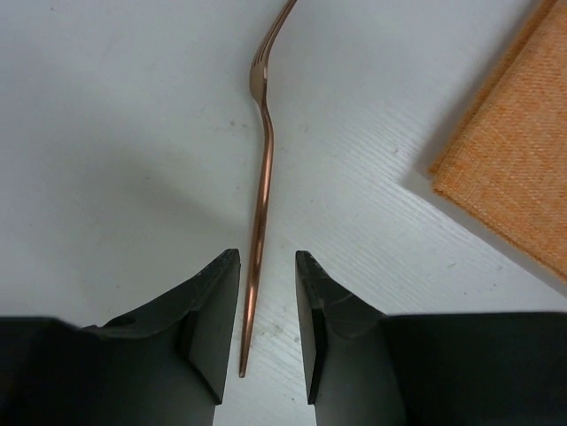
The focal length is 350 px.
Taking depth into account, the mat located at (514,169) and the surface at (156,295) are 20.5 centimeters apart.
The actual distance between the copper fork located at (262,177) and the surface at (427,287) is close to 11.4 centimeters.
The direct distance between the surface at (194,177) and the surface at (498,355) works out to 17.7 centimeters.
